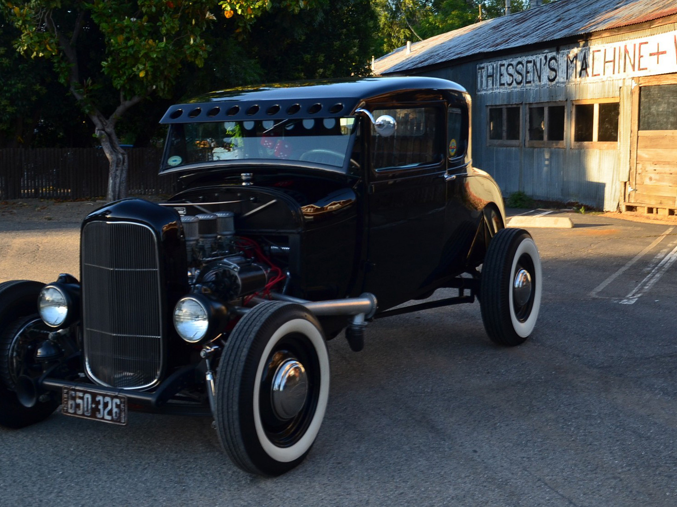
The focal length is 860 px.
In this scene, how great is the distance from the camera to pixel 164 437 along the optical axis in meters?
4.81

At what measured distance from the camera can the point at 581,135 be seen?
57.8 ft

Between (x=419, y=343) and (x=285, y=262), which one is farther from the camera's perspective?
(x=419, y=343)

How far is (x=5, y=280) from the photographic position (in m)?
9.91

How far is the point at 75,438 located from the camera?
4817mm

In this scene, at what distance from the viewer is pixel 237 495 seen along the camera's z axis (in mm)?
4014

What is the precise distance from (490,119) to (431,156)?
15248 millimetres

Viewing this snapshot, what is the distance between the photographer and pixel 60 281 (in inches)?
191

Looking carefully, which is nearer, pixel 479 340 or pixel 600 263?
pixel 479 340

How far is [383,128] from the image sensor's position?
520 centimetres

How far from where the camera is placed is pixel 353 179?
5.46 m

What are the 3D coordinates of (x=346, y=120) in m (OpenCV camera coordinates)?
(0.05, -0.86, 5.54)

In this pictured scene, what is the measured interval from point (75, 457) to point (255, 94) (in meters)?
2.60

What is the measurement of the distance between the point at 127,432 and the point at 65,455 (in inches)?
16.4

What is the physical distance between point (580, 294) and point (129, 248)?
5.64m

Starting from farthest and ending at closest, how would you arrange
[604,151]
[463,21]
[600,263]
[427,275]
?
1. [463,21]
2. [604,151]
3. [600,263]
4. [427,275]

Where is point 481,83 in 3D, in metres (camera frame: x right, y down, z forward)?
(3.56, -4.25, 21.23)

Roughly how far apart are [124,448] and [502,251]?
3238 mm

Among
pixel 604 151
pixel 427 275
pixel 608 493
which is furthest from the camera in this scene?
pixel 604 151

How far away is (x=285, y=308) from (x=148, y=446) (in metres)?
1.14

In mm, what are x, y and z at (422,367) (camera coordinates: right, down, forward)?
(610, 831, 6190)

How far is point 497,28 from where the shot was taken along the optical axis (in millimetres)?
24730

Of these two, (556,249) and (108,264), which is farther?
(556,249)
